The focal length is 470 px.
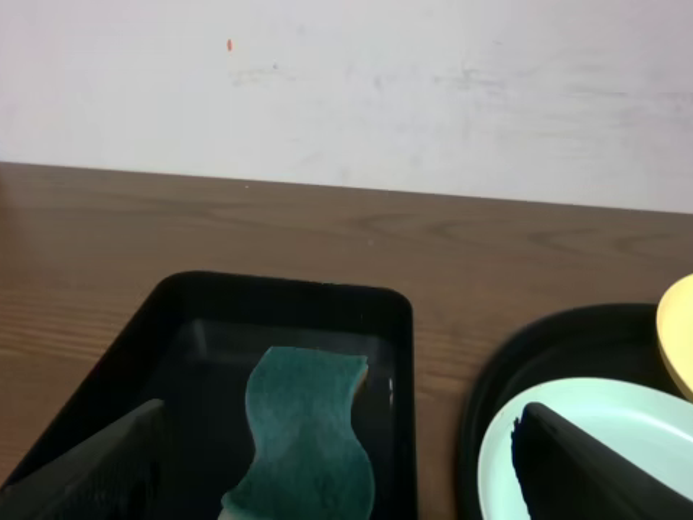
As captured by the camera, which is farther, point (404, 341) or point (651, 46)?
point (651, 46)

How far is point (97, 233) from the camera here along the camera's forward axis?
1.620ft

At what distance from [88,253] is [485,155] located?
1.491ft

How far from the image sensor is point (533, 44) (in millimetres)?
501

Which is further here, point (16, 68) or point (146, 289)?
point (16, 68)

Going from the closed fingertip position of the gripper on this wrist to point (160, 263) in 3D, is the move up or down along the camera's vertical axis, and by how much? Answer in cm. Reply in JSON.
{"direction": "up", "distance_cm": 3.0}

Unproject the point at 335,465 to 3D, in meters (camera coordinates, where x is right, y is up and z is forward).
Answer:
(-0.006, -0.106, 0.241)

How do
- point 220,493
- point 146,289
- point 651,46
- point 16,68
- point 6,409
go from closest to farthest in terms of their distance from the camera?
point 220,493
point 6,409
point 146,289
point 651,46
point 16,68

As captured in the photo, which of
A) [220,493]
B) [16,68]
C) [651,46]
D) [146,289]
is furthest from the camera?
[16,68]

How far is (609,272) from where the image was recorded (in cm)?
46.5

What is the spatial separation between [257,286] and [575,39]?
1.395 ft

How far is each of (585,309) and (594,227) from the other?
21.2 cm

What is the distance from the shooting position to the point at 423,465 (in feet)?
0.91

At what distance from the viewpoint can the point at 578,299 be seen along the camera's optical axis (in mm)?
423

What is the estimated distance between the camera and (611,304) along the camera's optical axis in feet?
1.38

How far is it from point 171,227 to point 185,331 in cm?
18.5

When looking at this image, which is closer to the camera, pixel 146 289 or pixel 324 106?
pixel 146 289

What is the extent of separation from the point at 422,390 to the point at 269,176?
376mm

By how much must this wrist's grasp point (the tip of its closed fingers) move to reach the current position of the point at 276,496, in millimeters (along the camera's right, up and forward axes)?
(-32, -80, 129)

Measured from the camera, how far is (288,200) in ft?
1.90

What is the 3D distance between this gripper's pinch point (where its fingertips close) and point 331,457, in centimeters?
16.5

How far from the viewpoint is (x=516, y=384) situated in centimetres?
32.9

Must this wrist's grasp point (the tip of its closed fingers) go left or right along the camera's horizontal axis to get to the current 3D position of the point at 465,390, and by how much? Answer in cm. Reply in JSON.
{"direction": "right", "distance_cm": 8.5}

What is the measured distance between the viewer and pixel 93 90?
565mm

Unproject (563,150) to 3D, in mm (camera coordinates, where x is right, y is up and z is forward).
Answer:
(261, 131, 561)

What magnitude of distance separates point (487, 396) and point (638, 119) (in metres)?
0.42

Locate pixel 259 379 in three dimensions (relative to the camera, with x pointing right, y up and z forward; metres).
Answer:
(-0.054, -0.074, 0.290)
